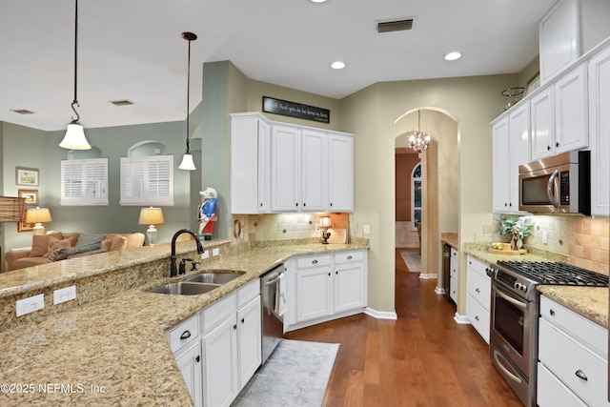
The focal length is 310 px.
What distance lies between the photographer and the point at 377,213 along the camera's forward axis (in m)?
4.10

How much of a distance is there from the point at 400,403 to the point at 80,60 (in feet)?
15.4

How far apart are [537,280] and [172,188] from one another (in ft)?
20.5

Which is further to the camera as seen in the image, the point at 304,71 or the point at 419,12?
the point at 304,71

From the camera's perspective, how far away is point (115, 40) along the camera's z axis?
312 centimetres

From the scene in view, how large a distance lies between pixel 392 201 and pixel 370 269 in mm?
942

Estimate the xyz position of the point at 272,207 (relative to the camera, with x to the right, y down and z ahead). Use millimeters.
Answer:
(-388, 45, 3707)

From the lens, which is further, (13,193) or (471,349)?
(13,193)

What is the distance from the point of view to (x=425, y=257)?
637 cm

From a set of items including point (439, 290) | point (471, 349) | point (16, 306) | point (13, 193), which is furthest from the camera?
point (13, 193)

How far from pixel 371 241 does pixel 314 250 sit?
867mm

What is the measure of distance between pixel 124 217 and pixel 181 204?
140 cm

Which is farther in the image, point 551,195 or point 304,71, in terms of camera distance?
point 304,71

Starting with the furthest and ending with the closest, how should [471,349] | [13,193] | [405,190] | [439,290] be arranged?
[405,190], [13,193], [439,290], [471,349]

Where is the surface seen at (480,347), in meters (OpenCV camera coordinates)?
(1.82, 1.49, 3.24)

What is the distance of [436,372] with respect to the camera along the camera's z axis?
9.14ft

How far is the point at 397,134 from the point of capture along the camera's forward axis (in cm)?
512

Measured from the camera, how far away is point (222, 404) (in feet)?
6.70

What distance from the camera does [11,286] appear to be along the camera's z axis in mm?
1423

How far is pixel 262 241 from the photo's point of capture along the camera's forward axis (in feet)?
13.1

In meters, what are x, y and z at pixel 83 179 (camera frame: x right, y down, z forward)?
(-4.92, -0.53, 6.98)

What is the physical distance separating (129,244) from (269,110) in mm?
3865

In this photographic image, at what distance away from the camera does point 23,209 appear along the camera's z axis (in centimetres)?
412
